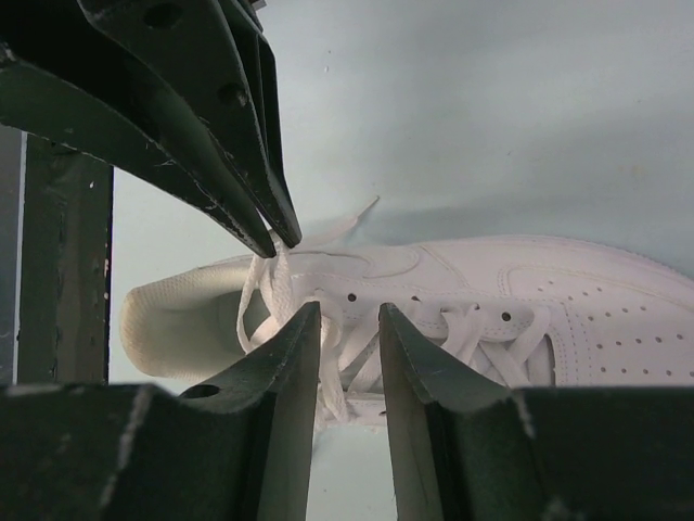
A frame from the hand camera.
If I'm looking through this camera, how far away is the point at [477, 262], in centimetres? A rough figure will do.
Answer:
20 cm
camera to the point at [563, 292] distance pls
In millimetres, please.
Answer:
182 mm
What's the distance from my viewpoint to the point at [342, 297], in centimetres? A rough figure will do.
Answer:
17 cm
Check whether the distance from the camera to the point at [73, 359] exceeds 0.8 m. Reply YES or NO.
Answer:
NO
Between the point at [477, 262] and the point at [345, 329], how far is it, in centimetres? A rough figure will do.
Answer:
8 cm
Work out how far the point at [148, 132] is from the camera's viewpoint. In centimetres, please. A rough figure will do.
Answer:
12 cm
